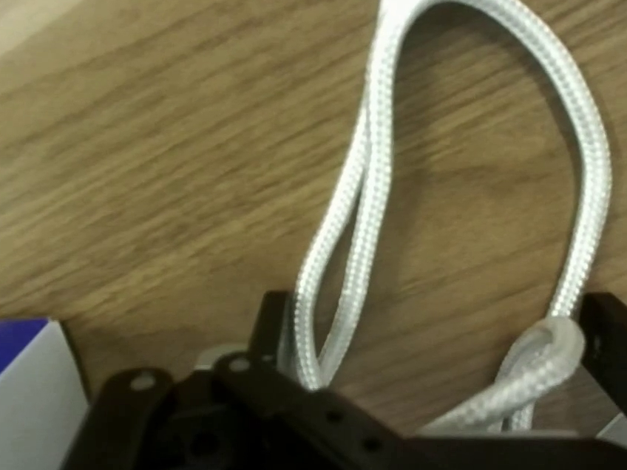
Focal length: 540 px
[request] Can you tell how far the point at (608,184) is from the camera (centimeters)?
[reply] 13.5
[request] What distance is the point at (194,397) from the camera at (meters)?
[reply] 0.113
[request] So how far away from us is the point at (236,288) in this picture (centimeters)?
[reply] 15.8
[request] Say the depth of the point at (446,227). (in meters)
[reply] 0.147
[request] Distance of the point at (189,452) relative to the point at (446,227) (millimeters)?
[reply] 85
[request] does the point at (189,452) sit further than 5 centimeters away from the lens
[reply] Yes
